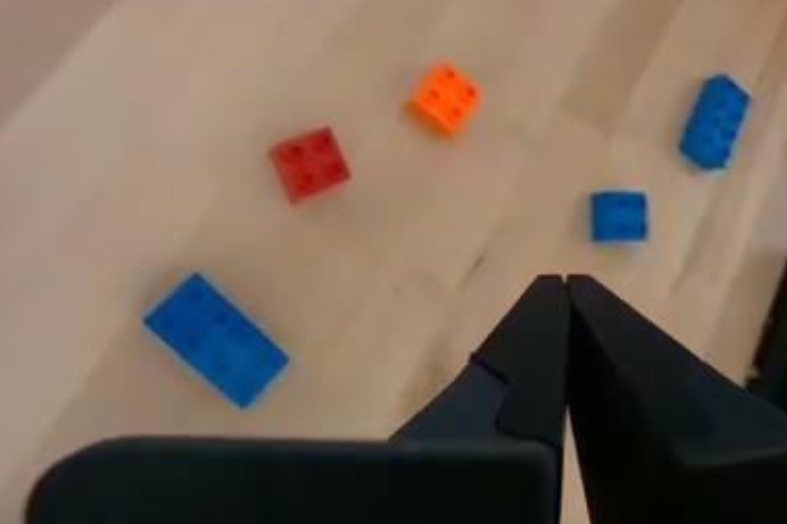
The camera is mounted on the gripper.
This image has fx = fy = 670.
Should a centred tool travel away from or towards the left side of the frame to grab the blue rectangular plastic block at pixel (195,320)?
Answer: towards
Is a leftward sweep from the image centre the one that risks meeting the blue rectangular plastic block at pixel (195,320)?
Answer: yes
